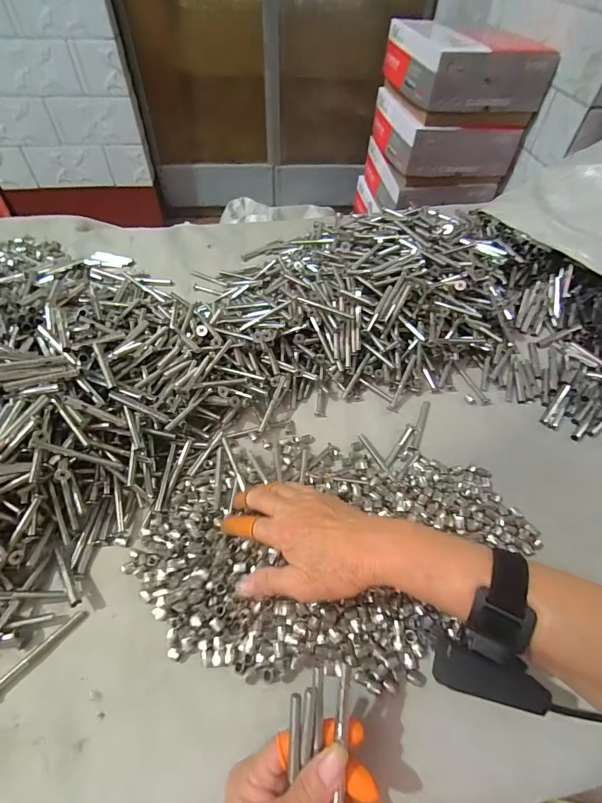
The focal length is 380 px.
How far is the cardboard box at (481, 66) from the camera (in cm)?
101.5
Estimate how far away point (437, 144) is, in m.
1.052
